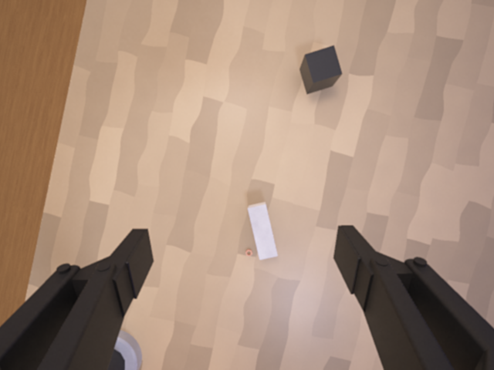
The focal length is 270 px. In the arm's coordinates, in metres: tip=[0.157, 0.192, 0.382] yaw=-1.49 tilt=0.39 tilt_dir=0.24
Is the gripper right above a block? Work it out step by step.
Block: pixel (262, 230)
Going straight down, the gripper lands at: (255, 198)
Error right in the image ≈ 0.011 m
Error up in the image ≈ -0.044 m
Image right, in the arm's axes = (cos(yaw), sin(yaw)) = (cos(-1.49), sin(-1.49)) = (0.081, -0.997)
Image up, in the arm's axes = (-sin(yaw), cos(yaw)) = (0.997, 0.081)
Move = error right · image right + error up · image up = 0.011 · (0.081, -0.997) + (-0.044) · (0.997, 0.081) = (-0.043, -0.015) m
New position = tip + move = (0.157, 0.192) + (-0.043, -0.015) = (0.114, 0.177) m
Length of the move = √((-0.043)² + (-0.015)²) = 0.046 m
Lined up (within 0.02 m)? 0.046 ≥ 0.02, so no
